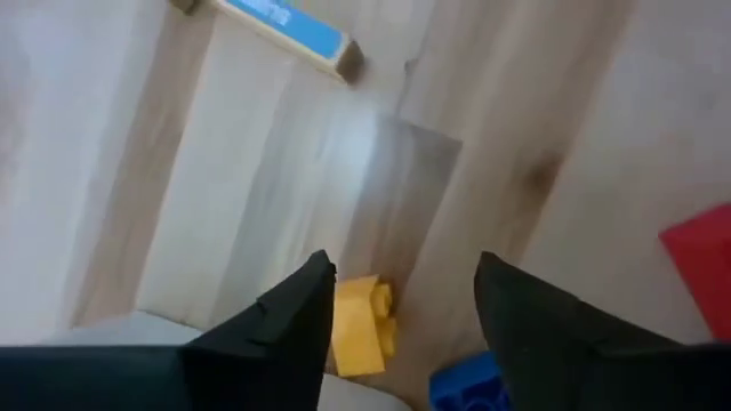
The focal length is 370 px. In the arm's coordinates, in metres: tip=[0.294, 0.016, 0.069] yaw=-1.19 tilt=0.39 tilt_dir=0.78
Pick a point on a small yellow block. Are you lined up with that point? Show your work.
Small yellow block: at (363, 323)
Going straight down, the gripper lands at: (412, 250)
Error right in the image ≈ -0.018 m
Error up in the image ≈ -0.026 m
Image right, in the arm's axes = (cos(yaw), sin(yaw)) = (cos(-1.19), sin(-1.19)) = (0.372, -0.928)
Image up, in the arm's axes = (-sin(yaw), cos(yaw)) = (0.928, 0.372)
Move = error right × image right + error up × image up = -0.018 × (0.372, -0.928) + (-0.026) × (0.928, 0.372) = (-0.031, 0.007) m
Goal = tip + move = (0.294, 0.016) + (-0.031, 0.007) = (0.263, 0.023) m
Length of the move = √((-0.031)² + 0.007²) = 0.032 m
Lined up (within 0.02 m)? 0.032 ≥ 0.02, so no
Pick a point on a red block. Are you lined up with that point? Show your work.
Red block: at (697, 240)
Going straight down, the gripper lands at: (412, 250)
Error right in the image ≈ 0.107 m
Error up in the image ≈ 0.008 m
Image right, in the arm's axes = (cos(yaw), sin(yaw)) = (cos(-1.19), sin(-1.19)) = (0.372, -0.928)
Image up, in the arm's axes = (-sin(yaw), cos(yaw)) = (0.928, 0.372)
Move = error right × image right + error up × image up = 0.107 × (0.372, -0.928) + 0.008 × (0.928, 0.372) = (0.047, -0.096) m
Goal = tip + move = (0.294, 0.016) + (0.047, -0.096) = (0.341, -0.080) m
Length of the move = √(0.047² + (-0.096)²) = 0.107 m
Lined up (within 0.02 m)? 0.107 ≥ 0.02, so no
